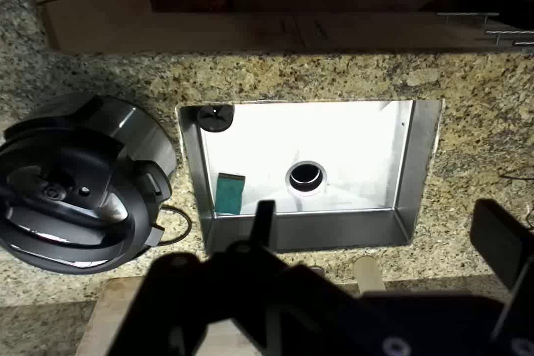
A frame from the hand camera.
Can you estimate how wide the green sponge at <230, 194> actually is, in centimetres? 6.6 centimetres
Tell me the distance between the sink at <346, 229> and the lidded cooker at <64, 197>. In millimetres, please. 680 millimetres
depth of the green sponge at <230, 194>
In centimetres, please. 91.9 centimetres
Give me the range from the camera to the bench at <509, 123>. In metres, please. 0.755 metres
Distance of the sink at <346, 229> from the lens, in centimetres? 97.9 centimetres
